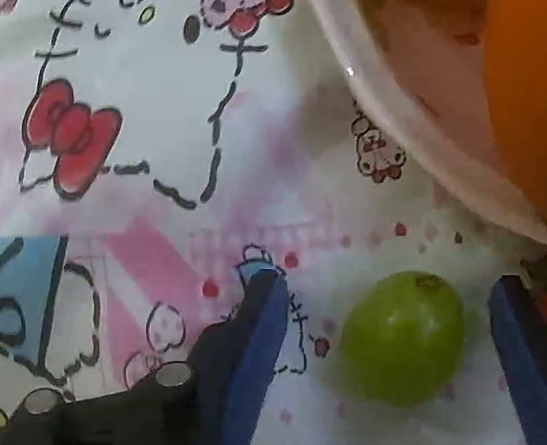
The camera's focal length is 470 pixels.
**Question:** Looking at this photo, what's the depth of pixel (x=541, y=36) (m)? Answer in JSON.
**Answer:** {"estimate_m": 0.071}

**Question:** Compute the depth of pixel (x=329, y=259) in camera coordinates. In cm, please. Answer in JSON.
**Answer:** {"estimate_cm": 13.0}

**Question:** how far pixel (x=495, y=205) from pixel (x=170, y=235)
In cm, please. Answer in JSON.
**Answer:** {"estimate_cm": 8.4}

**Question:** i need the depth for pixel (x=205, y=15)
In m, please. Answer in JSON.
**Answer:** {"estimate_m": 0.143}

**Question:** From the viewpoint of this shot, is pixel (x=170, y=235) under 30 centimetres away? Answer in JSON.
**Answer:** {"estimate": true}

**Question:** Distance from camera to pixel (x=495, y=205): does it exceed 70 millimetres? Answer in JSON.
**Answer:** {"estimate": true}

